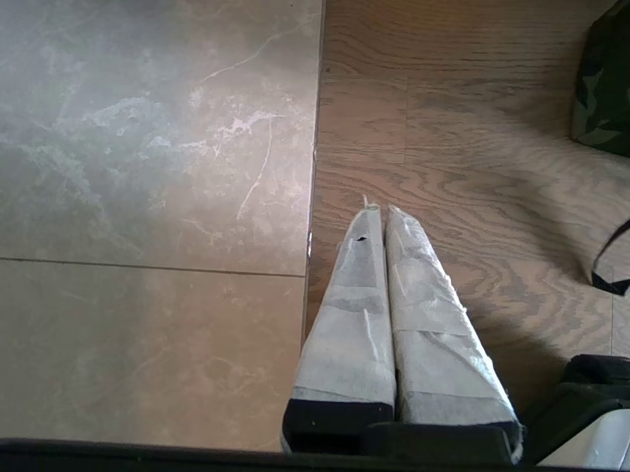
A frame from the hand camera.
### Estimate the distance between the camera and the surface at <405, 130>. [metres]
0.606 metres

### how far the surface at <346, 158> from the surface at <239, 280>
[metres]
0.231 metres

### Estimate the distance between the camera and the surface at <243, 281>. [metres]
0.601 metres

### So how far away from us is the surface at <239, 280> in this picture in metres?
0.601 metres

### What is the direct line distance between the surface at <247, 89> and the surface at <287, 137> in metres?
0.093 metres

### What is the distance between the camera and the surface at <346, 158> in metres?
0.608 metres

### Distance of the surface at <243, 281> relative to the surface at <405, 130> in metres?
0.316 metres

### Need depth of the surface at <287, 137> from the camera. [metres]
0.614 metres

